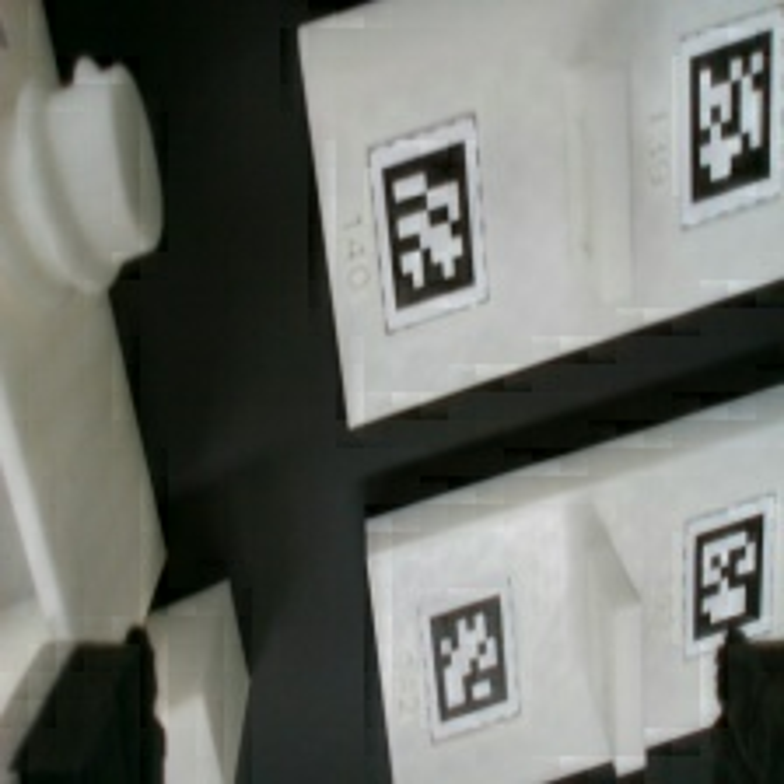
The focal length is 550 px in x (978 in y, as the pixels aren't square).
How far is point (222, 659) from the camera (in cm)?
14.7
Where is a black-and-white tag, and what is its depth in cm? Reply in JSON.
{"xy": [425, 187], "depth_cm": 13.1}
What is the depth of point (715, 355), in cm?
15.7
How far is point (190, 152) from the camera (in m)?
0.137
